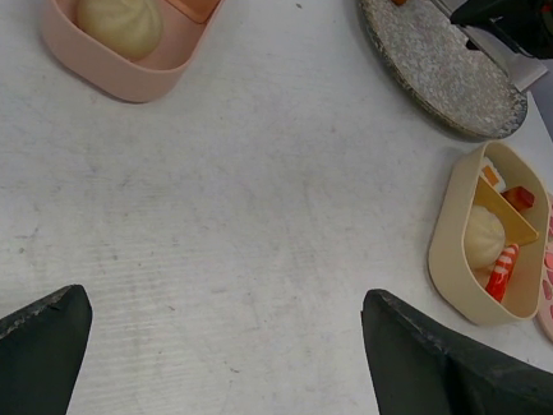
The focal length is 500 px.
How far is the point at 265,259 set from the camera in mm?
363

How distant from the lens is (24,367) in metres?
0.103

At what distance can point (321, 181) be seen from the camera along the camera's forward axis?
42.5cm

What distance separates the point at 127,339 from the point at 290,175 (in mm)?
189

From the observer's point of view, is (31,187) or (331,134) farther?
(331,134)

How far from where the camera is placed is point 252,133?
15.91 inches

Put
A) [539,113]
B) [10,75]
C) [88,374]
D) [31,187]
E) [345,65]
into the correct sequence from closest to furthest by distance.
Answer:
[88,374] < [31,187] < [10,75] < [345,65] < [539,113]

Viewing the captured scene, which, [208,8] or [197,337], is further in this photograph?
[208,8]

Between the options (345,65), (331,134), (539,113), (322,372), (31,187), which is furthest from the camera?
(539,113)

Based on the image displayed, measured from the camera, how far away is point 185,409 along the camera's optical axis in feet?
0.944

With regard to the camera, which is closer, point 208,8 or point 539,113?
point 208,8

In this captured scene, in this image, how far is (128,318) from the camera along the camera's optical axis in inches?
11.44

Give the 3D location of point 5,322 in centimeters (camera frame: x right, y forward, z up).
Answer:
(-6.0, 10.6, -2.6)

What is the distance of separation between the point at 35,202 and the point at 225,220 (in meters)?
0.127

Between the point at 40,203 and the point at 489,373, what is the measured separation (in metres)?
0.272

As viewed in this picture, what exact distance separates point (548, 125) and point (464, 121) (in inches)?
9.63

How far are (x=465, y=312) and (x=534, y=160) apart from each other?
293mm

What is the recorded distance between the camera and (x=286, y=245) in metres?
0.378

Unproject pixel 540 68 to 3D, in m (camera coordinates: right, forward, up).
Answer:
(0.236, 0.473, 0.124)

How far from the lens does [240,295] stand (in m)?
0.340

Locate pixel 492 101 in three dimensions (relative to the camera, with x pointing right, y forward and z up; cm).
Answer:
(25.7, 62.6, 12.5)

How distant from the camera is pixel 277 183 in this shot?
0.398 m

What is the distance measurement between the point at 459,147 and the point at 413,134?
7.1 cm
